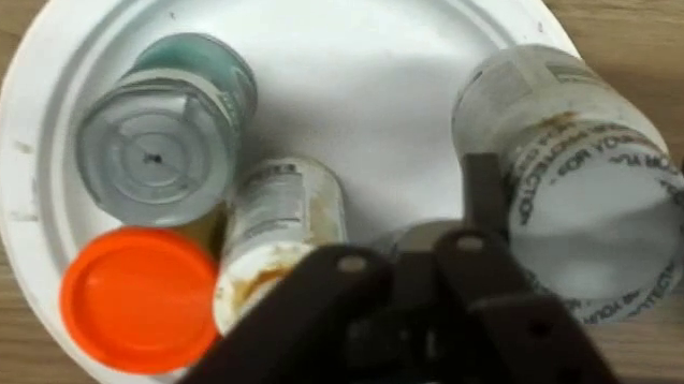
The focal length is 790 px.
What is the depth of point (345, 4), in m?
0.282
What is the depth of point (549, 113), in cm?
16.7
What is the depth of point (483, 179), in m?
0.152
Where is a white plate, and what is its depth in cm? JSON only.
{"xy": [359, 2], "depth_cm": 28.1}
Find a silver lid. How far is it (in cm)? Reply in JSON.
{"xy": [154, 138], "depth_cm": 22.4}
